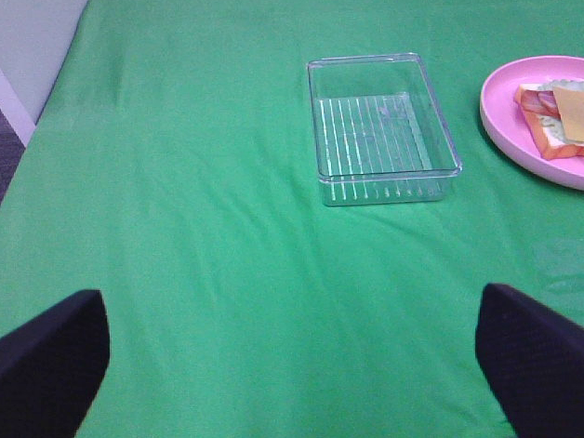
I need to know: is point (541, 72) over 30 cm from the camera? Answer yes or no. Yes
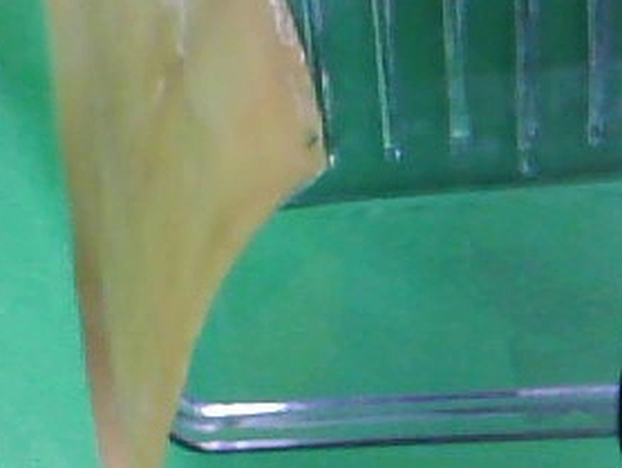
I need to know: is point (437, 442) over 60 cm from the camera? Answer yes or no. No
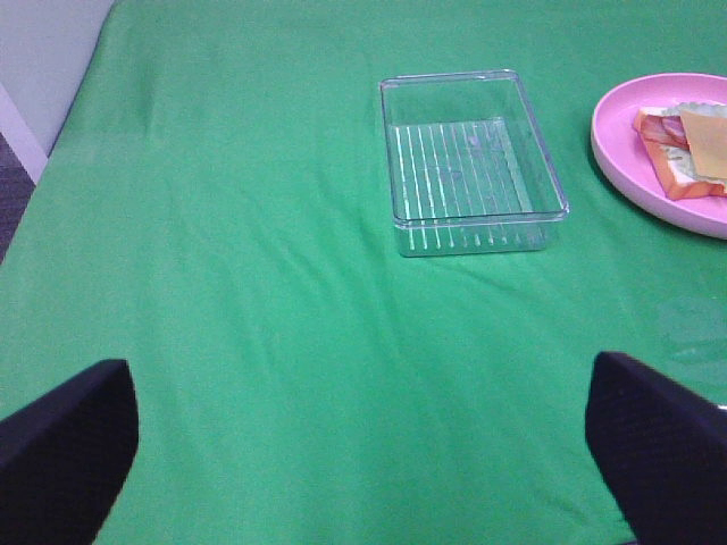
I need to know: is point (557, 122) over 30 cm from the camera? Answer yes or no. Yes
